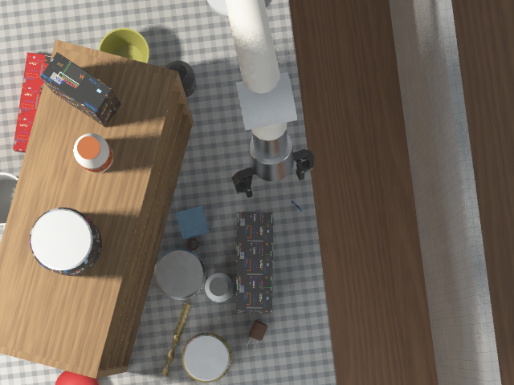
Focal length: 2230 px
The jar located at (206, 357) — depth?
(A) 48.7 ft
(B) 23.8 ft
(C) 99.9 ft
(D) 11.6 ft
Answer:
D
Which of these two is further from the camera: the point at (10, 281), the block located at (192, 222)?
(A) the point at (10, 281)
(B) the block located at (192, 222)
Answer:
B
From where this photo was taken, how far away is the plug located at (257, 331)?
(A) 23.1 ft
(B) 6.2 ft
(C) 44.6 ft
(D) 12.0 ft
Answer:
D
